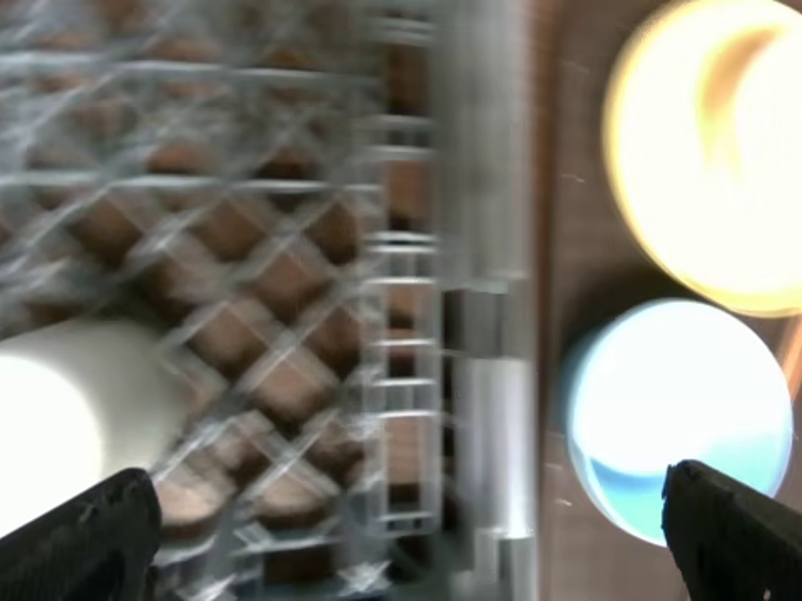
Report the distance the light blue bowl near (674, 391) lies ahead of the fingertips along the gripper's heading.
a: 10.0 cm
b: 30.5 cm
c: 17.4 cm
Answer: c: 17.4 cm
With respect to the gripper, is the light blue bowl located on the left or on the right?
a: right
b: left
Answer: a: right
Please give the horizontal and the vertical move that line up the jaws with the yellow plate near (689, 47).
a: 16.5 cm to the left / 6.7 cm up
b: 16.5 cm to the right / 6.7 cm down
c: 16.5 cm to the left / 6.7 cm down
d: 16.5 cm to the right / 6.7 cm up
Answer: d: 16.5 cm to the right / 6.7 cm up
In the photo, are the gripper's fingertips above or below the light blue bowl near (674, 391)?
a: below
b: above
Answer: a: below
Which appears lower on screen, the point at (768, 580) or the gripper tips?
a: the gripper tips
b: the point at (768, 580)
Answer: b: the point at (768, 580)
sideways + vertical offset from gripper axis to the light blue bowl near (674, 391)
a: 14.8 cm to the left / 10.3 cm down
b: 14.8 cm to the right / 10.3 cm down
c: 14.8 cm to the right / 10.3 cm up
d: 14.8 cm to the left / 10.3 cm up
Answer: b: 14.8 cm to the right / 10.3 cm down
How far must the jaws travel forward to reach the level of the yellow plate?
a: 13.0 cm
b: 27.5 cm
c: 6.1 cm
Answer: b: 27.5 cm
